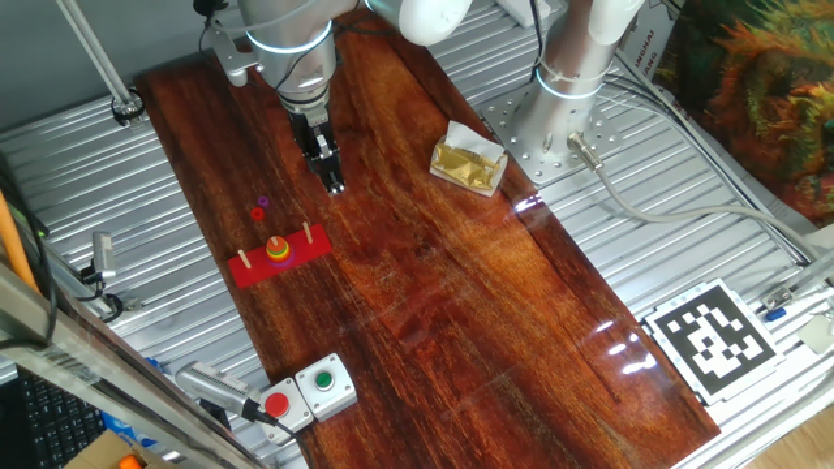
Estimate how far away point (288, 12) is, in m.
0.64
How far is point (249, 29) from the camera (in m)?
0.67
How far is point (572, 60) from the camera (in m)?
1.01
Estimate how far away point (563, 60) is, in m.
1.02
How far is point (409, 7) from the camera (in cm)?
61.6
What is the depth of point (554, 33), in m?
1.01
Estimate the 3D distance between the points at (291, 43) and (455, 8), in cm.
18.7
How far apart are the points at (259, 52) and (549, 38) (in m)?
0.54
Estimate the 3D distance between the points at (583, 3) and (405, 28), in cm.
39.9
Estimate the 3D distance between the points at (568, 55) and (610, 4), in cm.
13.1
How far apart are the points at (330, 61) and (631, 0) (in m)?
0.48
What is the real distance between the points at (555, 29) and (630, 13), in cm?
12.1
